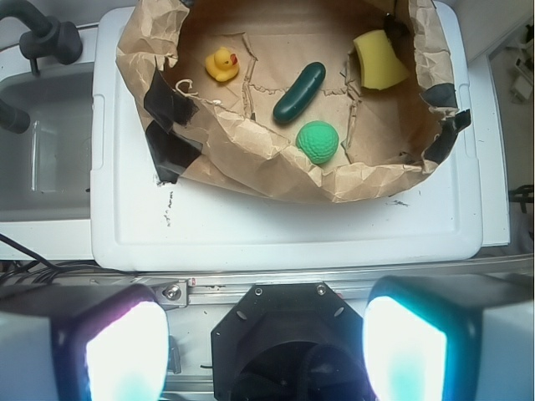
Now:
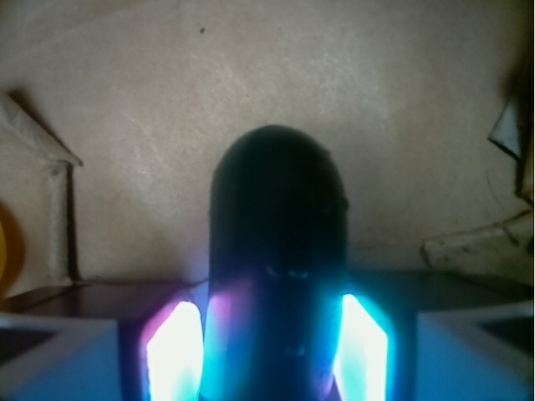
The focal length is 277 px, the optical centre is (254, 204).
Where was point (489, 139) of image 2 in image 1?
[340, 73]
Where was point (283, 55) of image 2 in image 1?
[299, 49]
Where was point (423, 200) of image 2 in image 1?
[323, 83]
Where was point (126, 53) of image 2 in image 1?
[265, 40]
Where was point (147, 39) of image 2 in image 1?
[271, 39]
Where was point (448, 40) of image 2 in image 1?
[334, 52]
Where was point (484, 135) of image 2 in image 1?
[339, 72]
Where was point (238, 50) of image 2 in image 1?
[290, 46]
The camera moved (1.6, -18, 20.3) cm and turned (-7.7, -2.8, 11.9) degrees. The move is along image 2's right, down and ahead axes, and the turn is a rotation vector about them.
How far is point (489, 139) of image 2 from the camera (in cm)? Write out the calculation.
Same point in image 1: (340, 73)
Lens distortion: too large to triangulate
Depth by eye ≈ 6.0 cm
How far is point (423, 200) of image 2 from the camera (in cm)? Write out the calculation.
Same point in image 1: (323, 83)
Lens distortion: small
Corrected for the turn = (323, 83) rotated by (7.7, 2.8, -11.9) degrees = (310, 19)
Parallax in y = 19 − 200 = -181 px
Pixels from centre = 19 − 204 = -185 px
Depth = (focal length × move down − pixels from centre × move ahead) / parallax = (277 × (-18) − (-185) × 20.3) / (-181) = (-4986 − (-3755.5)) / (-181) = -1230.5 / (-181) = 6.8 cm
